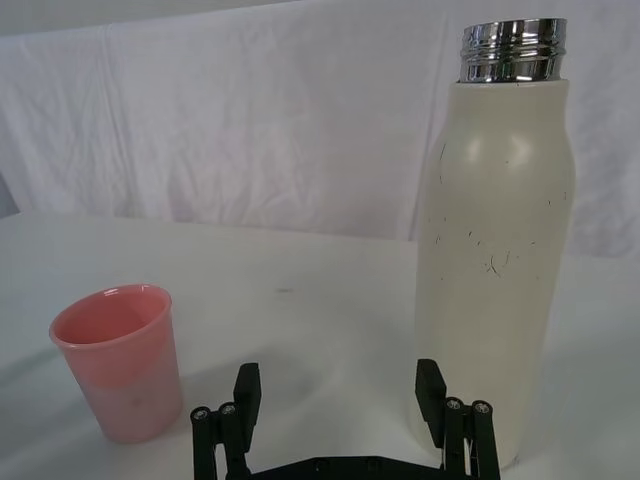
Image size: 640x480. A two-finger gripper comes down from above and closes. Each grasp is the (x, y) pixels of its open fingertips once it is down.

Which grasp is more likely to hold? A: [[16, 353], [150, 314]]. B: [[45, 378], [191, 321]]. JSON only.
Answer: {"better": "B", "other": "slips"}

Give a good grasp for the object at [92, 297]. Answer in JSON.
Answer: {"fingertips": [[44, 380], [194, 325]]}

